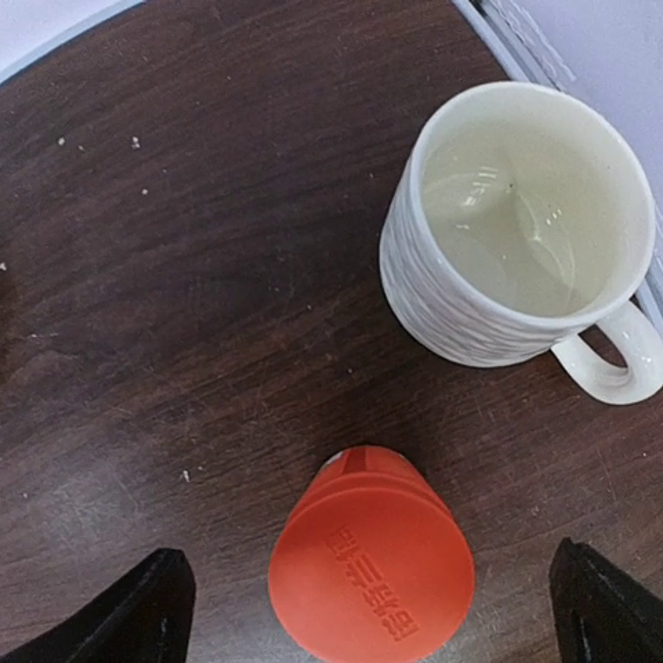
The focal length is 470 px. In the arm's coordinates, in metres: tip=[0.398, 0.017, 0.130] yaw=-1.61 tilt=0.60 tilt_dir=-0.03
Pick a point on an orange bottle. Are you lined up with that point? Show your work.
Orange bottle: at (372, 567)
Spot straight below the gripper: (372, 563)
Gap right in the image ≈ 0.000 m
Gap up in the image ≈ -0.001 m
Image right, in the arm's axes = (cos(yaw), sin(yaw)) = (cos(-1.61), sin(-1.61)) = (-0.039, -0.999)
Image up, in the arm's axes = (-sin(yaw), cos(yaw)) = (0.999, -0.039)
Move = gap right × image right + gap up × image up = 0.000 × (-0.039, -0.999) + (-0.001) × (0.999, -0.039) = (-0.001, 0.000) m
New position = tip + move = (0.398, 0.017) + (-0.001, 0.000) = (0.397, 0.017) m
Length of the move = √((-0.001)² + 0.000²) = 0.001 m
Lined up (within 0.02 m)? 0.001 < 0.02, so yes
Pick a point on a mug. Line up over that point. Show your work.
Mug: at (524, 235)
Spot straight below the gripper: (372, 563)
Gap right in the image ≈ 0.078 m
Gap up in the image ≈ 0.122 m
Image right, in the arm's axes = (cos(yaw), sin(yaw)) = (cos(-1.61), sin(-1.61)) = (-0.039, -0.999)
Image up, in the arm's axes = (-sin(yaw), cos(yaw)) = (0.999, -0.039)
Move = gap right × image right + gap up × image up = 0.078 × (-0.039, -0.999) + 0.122 × (0.999, -0.039) = (0.119, -0.083) m
New position = tip + move = (0.398, 0.017) + (0.119, -0.083) = (0.517, -0.066) m
Length of the move = √(0.119² + (-0.083)²) = 0.145 m
Lined up before the move (within 0.02 m)? 0.145 ≥ 0.02, so no
